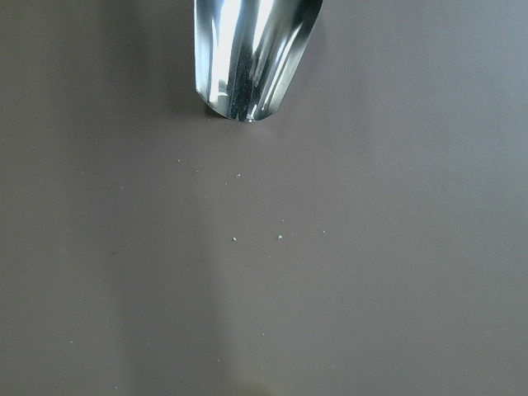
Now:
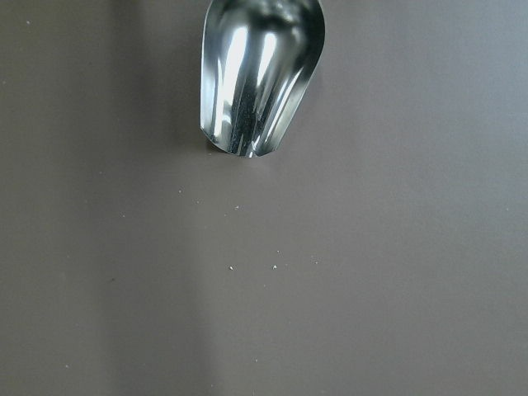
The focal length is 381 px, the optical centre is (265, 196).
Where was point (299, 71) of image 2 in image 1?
[299, 26]
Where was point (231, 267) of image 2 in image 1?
[234, 238]
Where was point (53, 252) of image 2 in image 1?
[52, 227]
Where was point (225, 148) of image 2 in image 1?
[224, 112]
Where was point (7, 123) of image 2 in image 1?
[0, 95]
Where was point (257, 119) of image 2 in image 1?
[256, 80]
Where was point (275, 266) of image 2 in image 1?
[280, 236]
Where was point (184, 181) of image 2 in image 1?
[182, 149]
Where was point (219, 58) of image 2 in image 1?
[213, 15]
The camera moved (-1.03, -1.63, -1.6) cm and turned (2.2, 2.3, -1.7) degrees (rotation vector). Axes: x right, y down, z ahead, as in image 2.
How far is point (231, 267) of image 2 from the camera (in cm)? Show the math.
Match in image 1: (234, 238)
Lens distortion: small
With the camera's turn undone = (234, 238) rotated by (-2.2, -2.3, 1.7) degrees = (217, 252)
Parallax in y = 252 - 267 = -15 px
Pixels from centre = 252 - 196 = 56 px
Depth = (focal length * move down - pixels from centre * move ahead) / parallax = (381 * (-1.63) - 56 * (-1.6)) / (-15) = (-621.03 - (-89.6)) / (-15) = -531.43 / (-15) = 35.4 cm
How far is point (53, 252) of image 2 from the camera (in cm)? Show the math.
Match in image 1: (52, 227)
Lens distortion: small
With the camera's turn undone = (52, 227) rotated by (-2.2, -2.3, 1.7) degrees = (30, 236)
Parallax in x = 30 - 53 = -23 px
Pixels from centre = 30 - 265 = -235 px
Depth = (focal length * move right - pixels from centre * move ahead) / parallax = (381 * (-1.03) - (-235) * (-1.6)) / (-23) = (-392.43 - 376) / (-23) = -768.43 / (-23) = 33.4 cm
